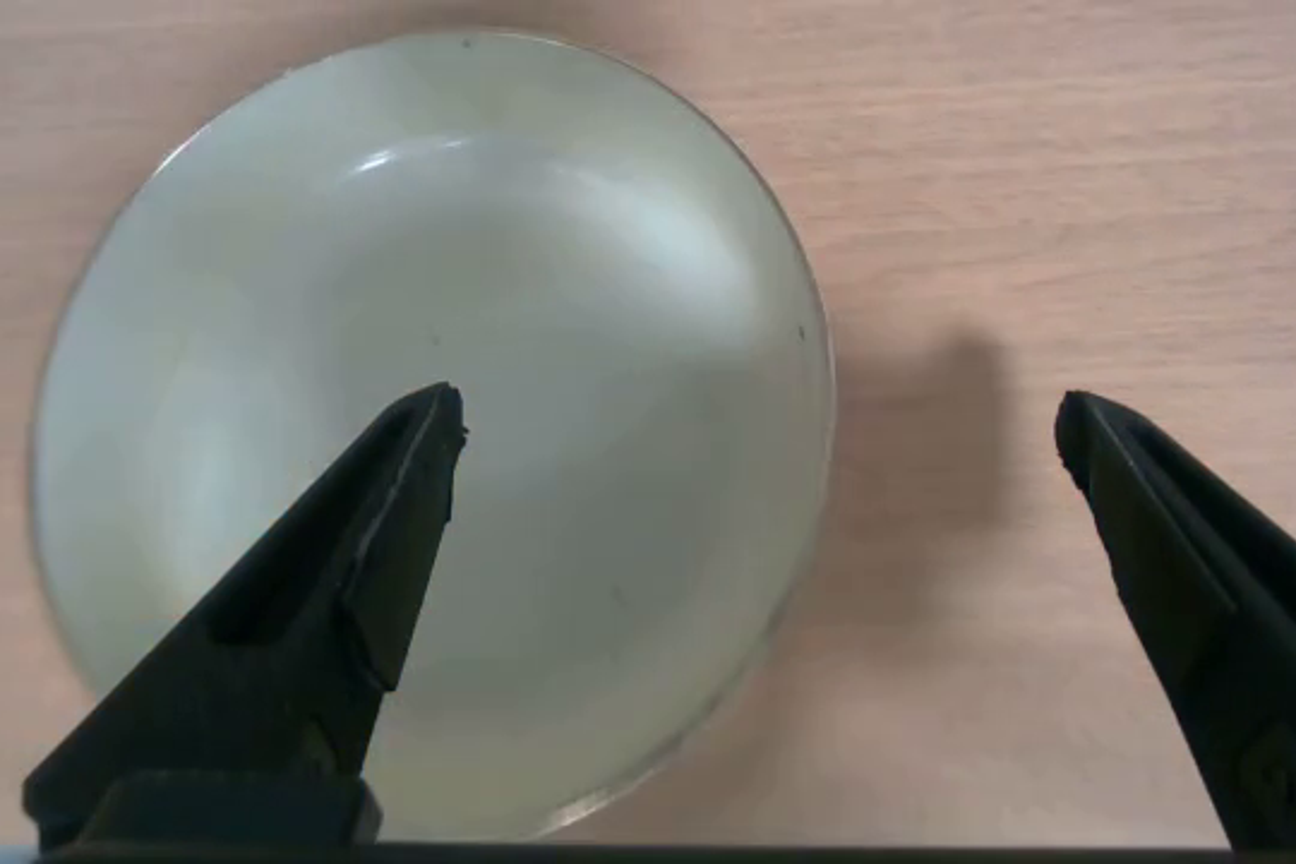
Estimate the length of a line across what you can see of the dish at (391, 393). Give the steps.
Real size ≈ 16.3 cm
Edges: (99, 250), (791, 590)
Size in pixels = √((791 - 99)² + (590 - 250)²) = 771 px
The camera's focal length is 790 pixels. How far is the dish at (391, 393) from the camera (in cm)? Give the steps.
Depth = focal length · real size / size in pixels = 790 · 16.3 / 771 = 16.7 cm
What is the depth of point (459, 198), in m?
0.181
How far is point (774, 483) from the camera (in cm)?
15.7
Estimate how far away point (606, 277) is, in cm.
17.5
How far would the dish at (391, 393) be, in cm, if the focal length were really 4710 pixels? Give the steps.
Depth = focal length · real size / size in pixels = 4710 · 16.3 / 771 = 99.6 cm
